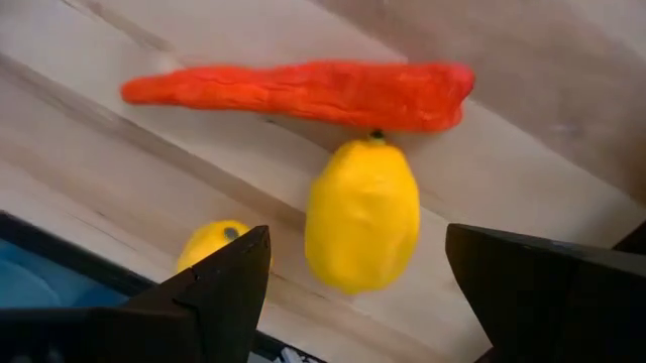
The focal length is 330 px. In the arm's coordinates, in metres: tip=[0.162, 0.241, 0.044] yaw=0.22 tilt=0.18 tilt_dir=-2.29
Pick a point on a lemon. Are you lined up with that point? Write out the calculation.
Lemon: at (360, 214)
Where the gripper would land: (363, 213)
Gap right in the picture ~ 0.000 m
Gap up in the picture ~ -0.001 m
Picture right, in the arm's axes = (cos(yaw), sin(yaw)) = (cos(0.22), sin(0.22)) = (0.976, 0.218)
Picture up, in the arm's axes = (-sin(yaw), cos(yaw)) = (-0.218, 0.976)
Move = gap right * picture right + gap up * picture up = 0.000 * (0.976, 0.218) + (-0.001) * (-0.218, 0.976) = (0.000, -0.001) m
Target = tip + move = (0.162, 0.241) + (0.000, -0.001) = (0.162, 0.240) m
Length of the move = sqrt(0.000**2 + (-0.001)**2) = 0.001 m
Lined up (within 0.02 m)? 0.001 < 0.02, so yes
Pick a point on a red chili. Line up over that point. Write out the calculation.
Red chili: at (302, 95)
Where the gripper would land: (363, 213)
Gap right in the picture ~ -0.026 m
Gap up in the picture ~ 0.039 m
Picture right, in the arm's axes = (cos(yaw), sin(yaw)) = (cos(0.22), sin(0.22)) = (0.976, 0.218)
Picture up, in the arm's axes = (-sin(yaw), cos(yaw)) = (-0.218, 0.976)
Move = gap right * picture right + gap up * picture up = -0.026 * (0.976, 0.218) + 0.039 * (-0.218, 0.976) = (-0.034, 0.032) m
Target = tip + move = (0.162, 0.241) + (-0.034, 0.032) = (0.128, 0.273) m
Length of the move = sqrt((-0.034)**2 + 0.032**2) = 0.047 m
Already lined up (within 0.02 m)? 0.047 >= 0.02, so no
